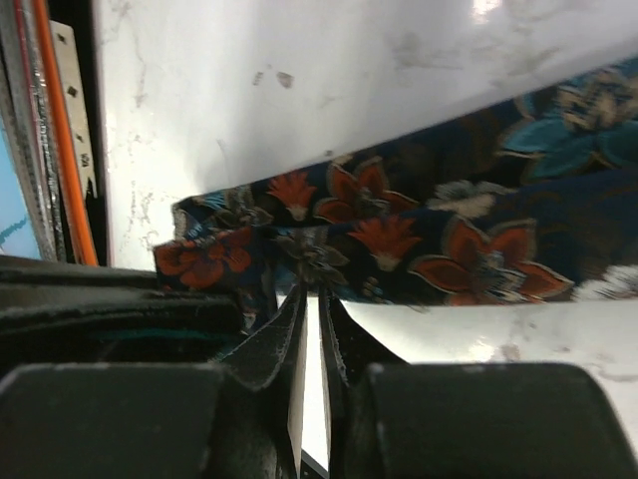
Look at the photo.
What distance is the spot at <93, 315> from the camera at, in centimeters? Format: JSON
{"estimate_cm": 8.1}

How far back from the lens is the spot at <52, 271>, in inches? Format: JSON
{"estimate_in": 3.4}

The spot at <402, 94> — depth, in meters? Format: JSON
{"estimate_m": 0.108}

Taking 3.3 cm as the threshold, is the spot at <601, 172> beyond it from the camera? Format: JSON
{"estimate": true}

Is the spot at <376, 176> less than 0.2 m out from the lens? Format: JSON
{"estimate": true}

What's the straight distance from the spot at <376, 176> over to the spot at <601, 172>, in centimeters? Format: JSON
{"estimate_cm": 5.5}

